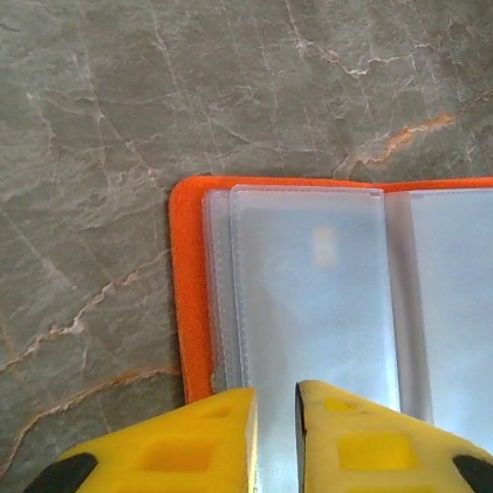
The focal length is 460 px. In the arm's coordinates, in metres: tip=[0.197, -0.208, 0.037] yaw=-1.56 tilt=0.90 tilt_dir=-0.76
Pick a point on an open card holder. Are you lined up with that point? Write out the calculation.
Open card holder: pixel (476, 306)
Where the gripper would land if it went straight down: (210, 390)
Gap right in the picture ≈ 0.090 m
Gap up in the picture ≈ 0.019 m
Picture right, in the arm's axes = (cos(yaw), sin(yaw)) = (cos(-1.56), sin(-1.56)) = (0.011, -1.000)
Picture up, in the arm's axes = (-sin(yaw), cos(yaw)) = (1.000, 0.011)
Move = gap right × picture right + gap up × picture up = 0.090 × (0.011, -1.000) + 0.019 × (1.000, 0.011) = (0.020, -0.090) m
Target = tip + move = (0.197, -0.208) + (0.020, -0.090) = (0.217, -0.298) m
Distance to move = √(0.020² + (-0.090)²) = 0.092 m
Lined up (within 0.02 m)? 0.092 ≥ 0.02, so no
